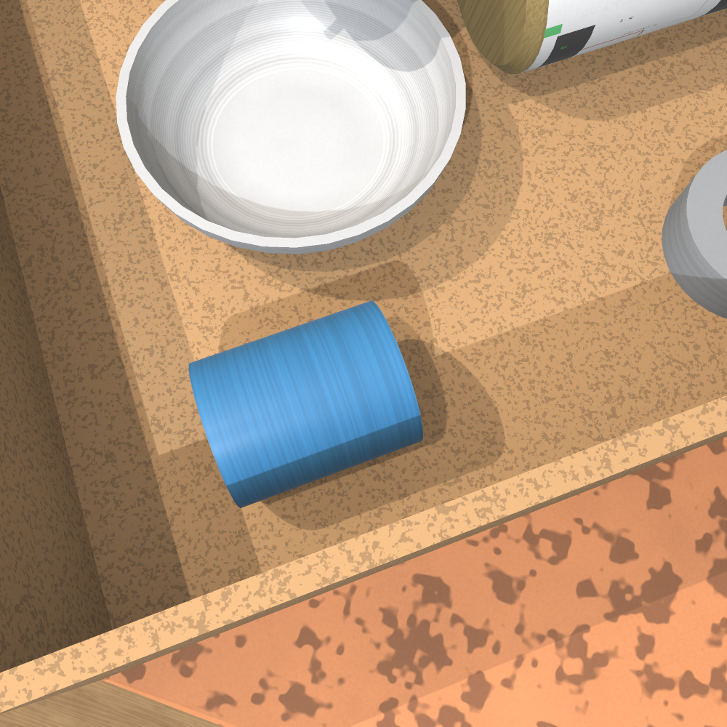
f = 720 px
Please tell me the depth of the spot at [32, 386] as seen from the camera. 20.6 centimetres from the camera.
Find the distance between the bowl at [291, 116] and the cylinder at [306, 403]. Roughly 11.7 centimetres in a straight line.
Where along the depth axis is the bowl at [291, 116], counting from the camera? Depth: 24.8 centimetres.
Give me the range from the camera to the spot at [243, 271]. I'd estimate 23.5 centimetres.
